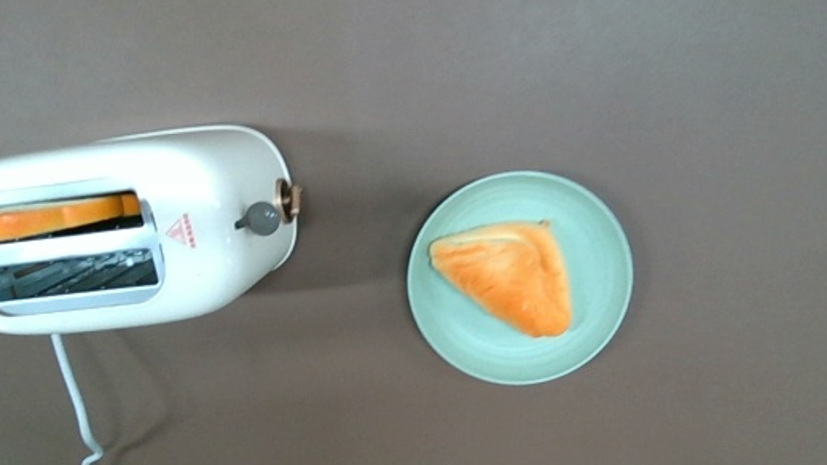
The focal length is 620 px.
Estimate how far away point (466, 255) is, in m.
0.538
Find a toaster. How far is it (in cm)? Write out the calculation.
Pixel: (211, 223)
Opposite edges: (104, 141), (135, 325)
Size in the image = √((135 - 104)² + (325 - 141)²) = 187 px
Physical size ≈ 13.0 cm
Depth = focal length × physical size / size in the image = 620 × 13.0 / 187 = 43.1 cm
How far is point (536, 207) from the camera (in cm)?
55.1
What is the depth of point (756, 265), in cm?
55.7
